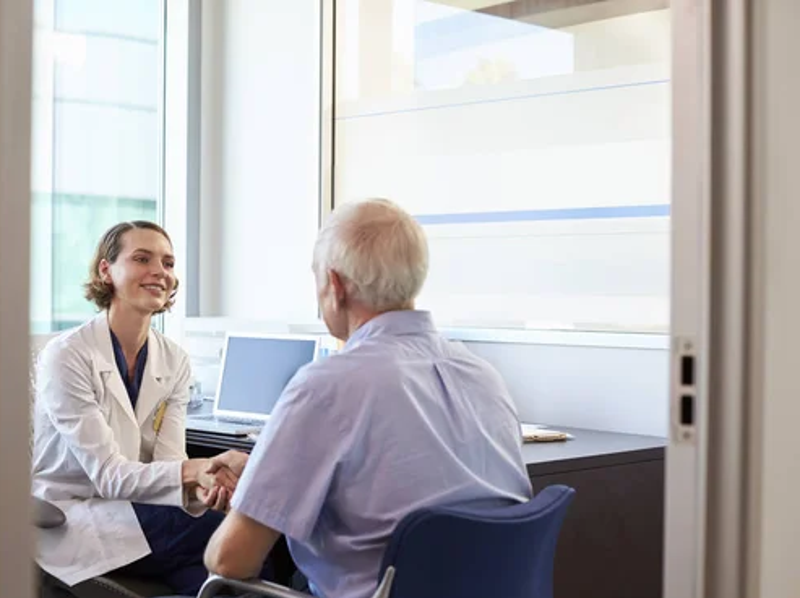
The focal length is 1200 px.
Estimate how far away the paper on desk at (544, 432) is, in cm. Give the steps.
Edges: (521, 436), (573, 436)
Physical span ~ 14.7 cm
Span in pixels = 573 - 521 = 52 px
Distance from the camera = focal length * physical span / span in pixels = 1200 * 14.7 / 52 = 339.2 cm
